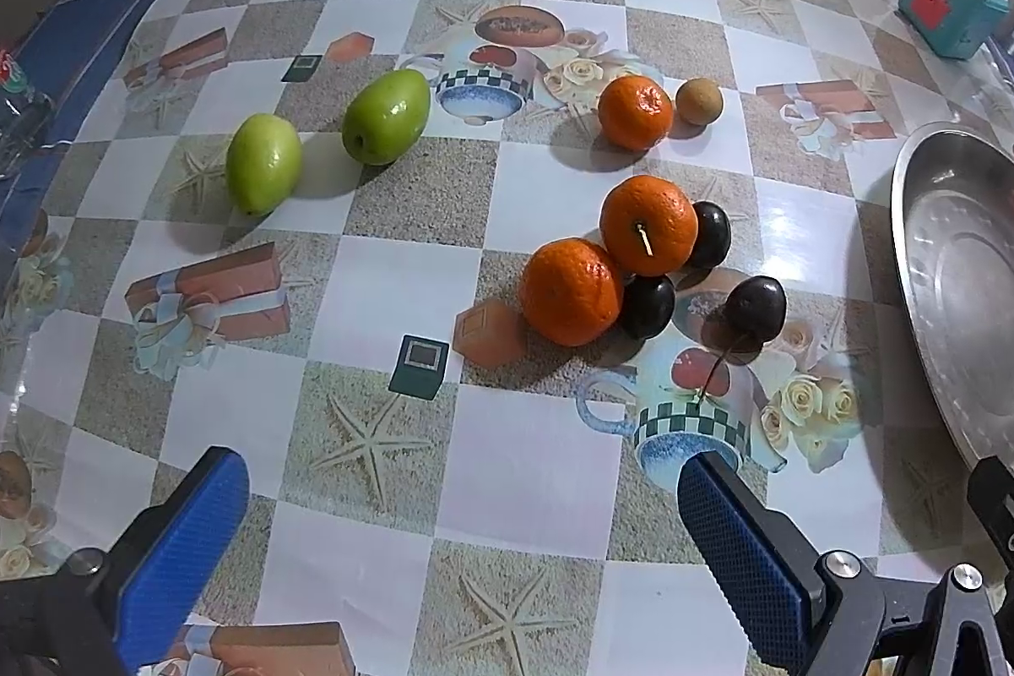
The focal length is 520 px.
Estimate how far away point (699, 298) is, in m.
0.209
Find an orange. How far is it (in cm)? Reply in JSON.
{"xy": [569, 293], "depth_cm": 18.1}
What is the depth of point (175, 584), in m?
0.070
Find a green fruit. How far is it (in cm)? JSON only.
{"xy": [264, 148], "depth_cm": 22.3}
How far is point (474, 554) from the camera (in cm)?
17.9
